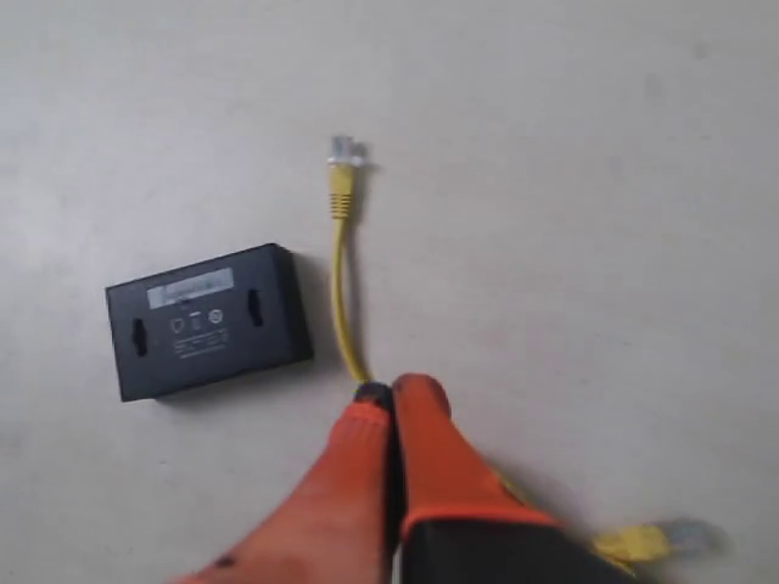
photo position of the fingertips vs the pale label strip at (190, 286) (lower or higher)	lower
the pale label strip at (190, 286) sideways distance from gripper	left by 9 centimetres
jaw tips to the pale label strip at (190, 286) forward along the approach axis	15 centimetres
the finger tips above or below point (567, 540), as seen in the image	above
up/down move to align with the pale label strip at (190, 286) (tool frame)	down by 3 centimetres
